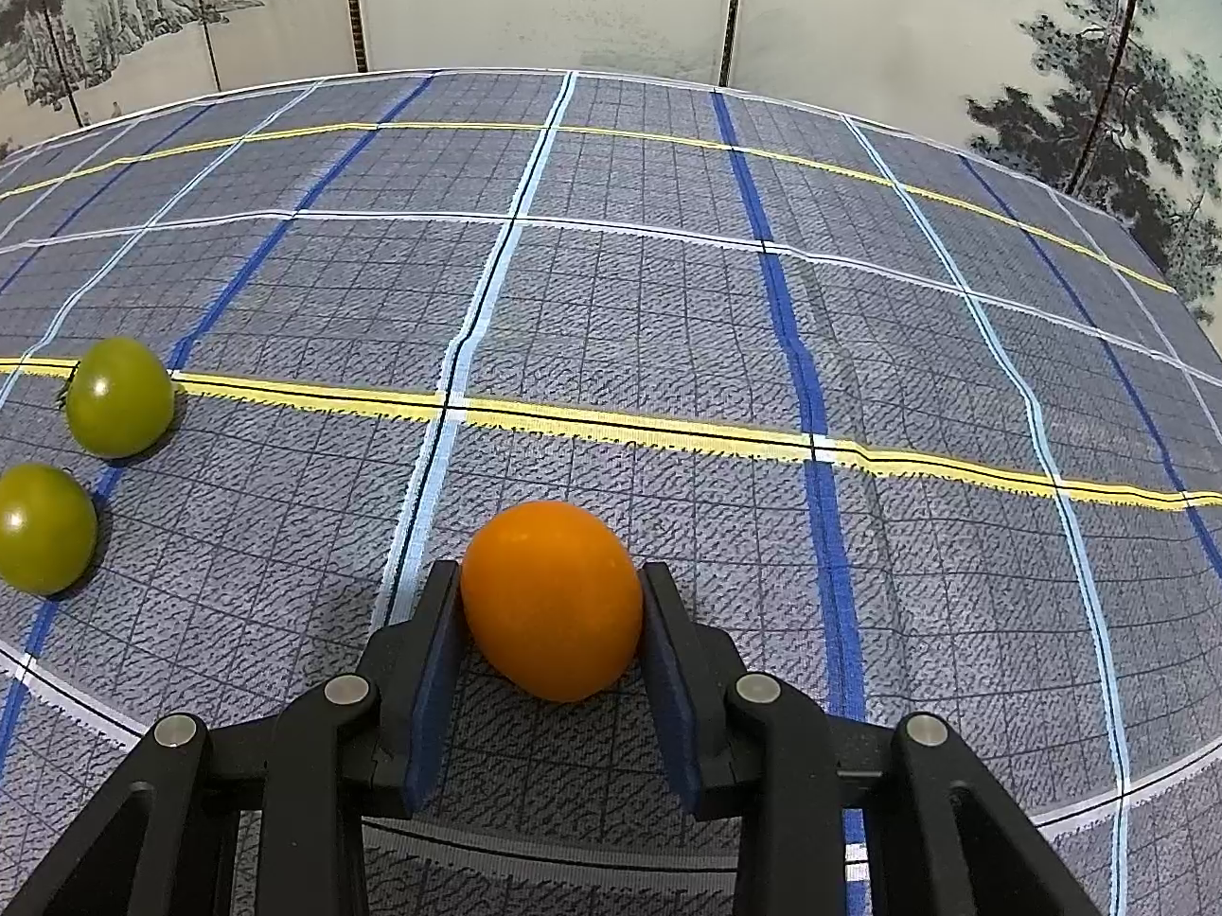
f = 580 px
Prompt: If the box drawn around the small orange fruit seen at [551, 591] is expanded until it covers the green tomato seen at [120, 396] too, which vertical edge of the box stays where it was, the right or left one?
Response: right

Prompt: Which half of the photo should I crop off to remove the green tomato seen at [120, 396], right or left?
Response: left

